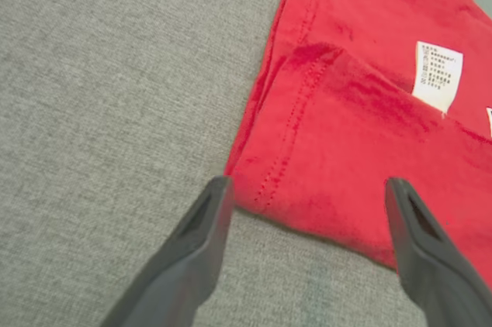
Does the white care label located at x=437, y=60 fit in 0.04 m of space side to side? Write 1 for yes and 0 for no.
1
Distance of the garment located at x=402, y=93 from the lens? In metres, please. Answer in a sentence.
The z-distance from the camera to the garment located at x=402, y=93 is 0.179 m.
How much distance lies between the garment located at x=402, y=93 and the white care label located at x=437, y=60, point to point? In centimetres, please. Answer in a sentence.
Measured point to point, the garment located at x=402, y=93 and the white care label located at x=437, y=60 are 2.8 cm apart.
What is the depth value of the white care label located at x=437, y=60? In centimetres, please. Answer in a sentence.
In this image, the depth of the white care label located at x=437, y=60 is roughly 18.6 cm.
